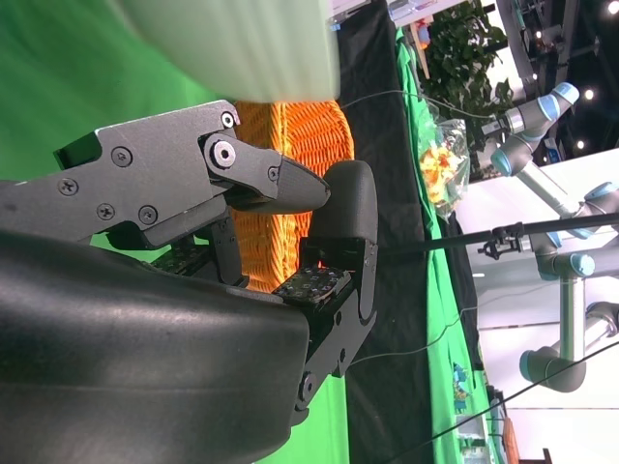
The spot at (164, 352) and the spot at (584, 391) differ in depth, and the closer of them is the spot at (164, 352).
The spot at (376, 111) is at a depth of 1071 millimeters.
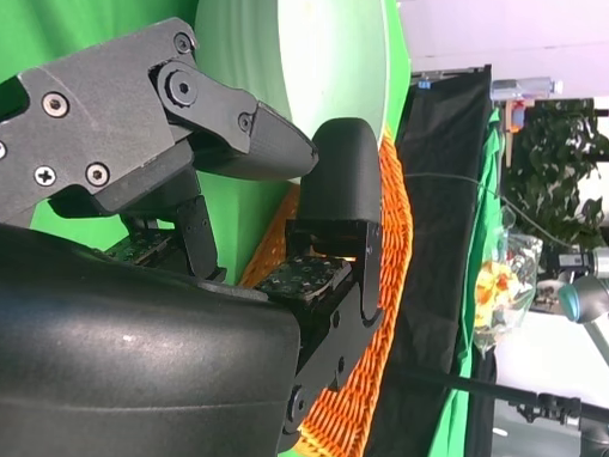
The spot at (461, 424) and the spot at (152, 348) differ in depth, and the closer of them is the spot at (152, 348).
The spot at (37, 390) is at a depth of 64 millimeters.
